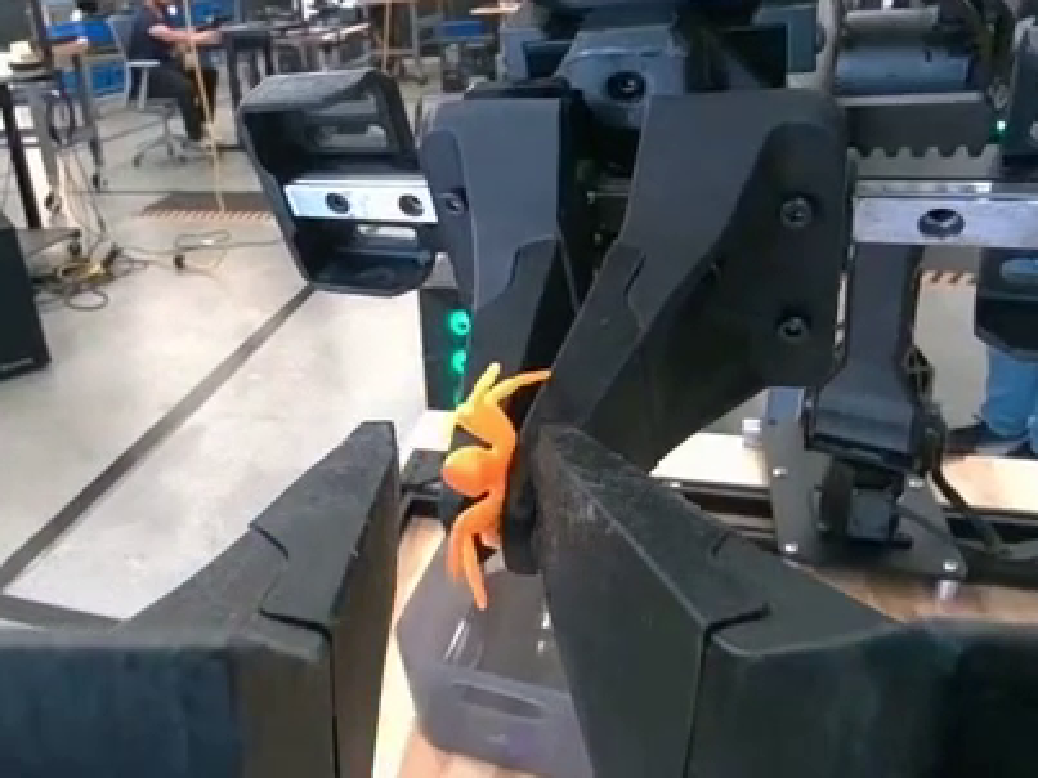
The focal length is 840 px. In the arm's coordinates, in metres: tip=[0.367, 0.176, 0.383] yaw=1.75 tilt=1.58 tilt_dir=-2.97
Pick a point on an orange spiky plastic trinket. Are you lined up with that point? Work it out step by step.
Orange spiky plastic trinket: at (475, 477)
Spot straight below the gripper: (480, 543)
Error right in the picture ~ 0.000 m
Error up in the picture ~ 0.007 m
Picture right, in the arm's axes = (cos(yaw), sin(yaw)) = (cos(1.75), sin(1.75)) = (-0.178, 0.984)
Picture up, in the arm's axes = (-sin(yaw), cos(yaw)) = (-0.984, -0.178)
Move = error right * picture right + error up * picture up = 0.000 * (-0.178, 0.984) + 0.007 * (-0.984, -0.178) = (-0.007, -0.001) m
Goal = tip + move = (0.367, 0.176) + (-0.007, -0.001) = (0.360, 0.175) m
Distance to move = sqrt((-0.007)**2 + (-0.001)**2) = 0.007 m
Lined up (within 0.02 m)? 0.007 < 0.02, so yes
